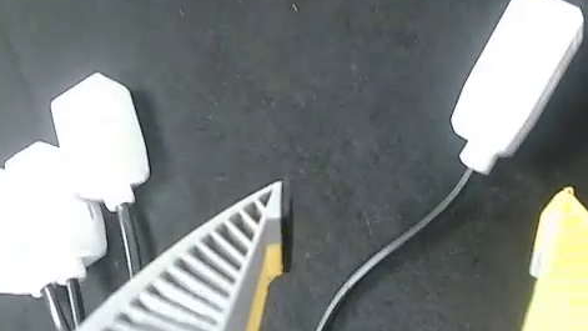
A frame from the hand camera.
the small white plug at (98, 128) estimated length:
0.056 metres
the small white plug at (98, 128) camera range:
0.235 metres
